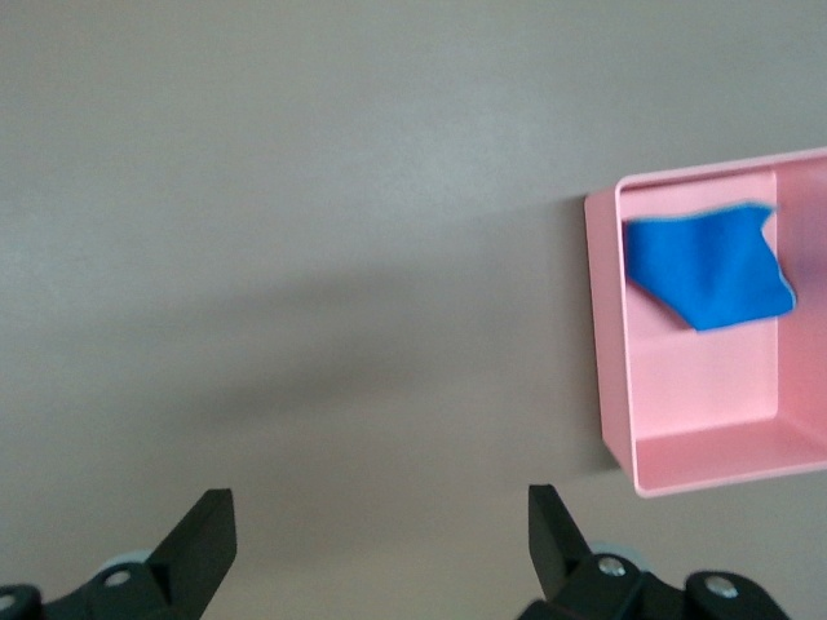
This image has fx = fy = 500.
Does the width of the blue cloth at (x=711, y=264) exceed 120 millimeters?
Yes
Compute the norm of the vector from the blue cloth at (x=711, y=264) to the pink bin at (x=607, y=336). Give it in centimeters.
Around 14.6 centimeters
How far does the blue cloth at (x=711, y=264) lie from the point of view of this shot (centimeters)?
Around 55.3 centimeters
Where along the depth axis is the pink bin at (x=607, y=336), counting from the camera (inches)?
Around 21.2 inches
